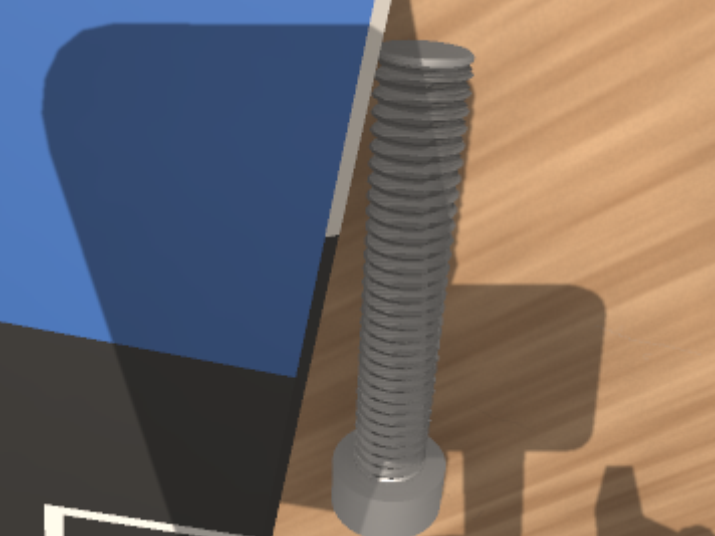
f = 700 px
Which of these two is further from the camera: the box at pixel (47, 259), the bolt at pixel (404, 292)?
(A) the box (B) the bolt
B
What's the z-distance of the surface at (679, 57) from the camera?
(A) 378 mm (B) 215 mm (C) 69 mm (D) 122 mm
D
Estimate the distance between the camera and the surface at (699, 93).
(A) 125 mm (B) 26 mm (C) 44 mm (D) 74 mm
A
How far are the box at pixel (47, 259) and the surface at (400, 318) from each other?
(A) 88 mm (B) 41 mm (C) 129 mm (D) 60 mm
A
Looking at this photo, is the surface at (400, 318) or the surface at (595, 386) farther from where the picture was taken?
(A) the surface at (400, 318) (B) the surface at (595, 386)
B
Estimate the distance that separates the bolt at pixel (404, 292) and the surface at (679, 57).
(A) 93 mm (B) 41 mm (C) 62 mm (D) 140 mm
C
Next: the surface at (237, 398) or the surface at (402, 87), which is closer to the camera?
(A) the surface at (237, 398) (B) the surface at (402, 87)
A
